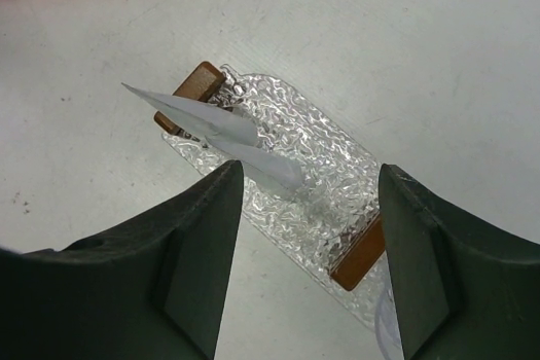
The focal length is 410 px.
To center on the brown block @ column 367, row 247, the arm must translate right.
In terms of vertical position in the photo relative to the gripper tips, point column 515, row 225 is further down.
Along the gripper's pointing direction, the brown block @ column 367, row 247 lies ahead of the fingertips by 3 centimeters.
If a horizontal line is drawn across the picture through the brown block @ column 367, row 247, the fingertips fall above it.
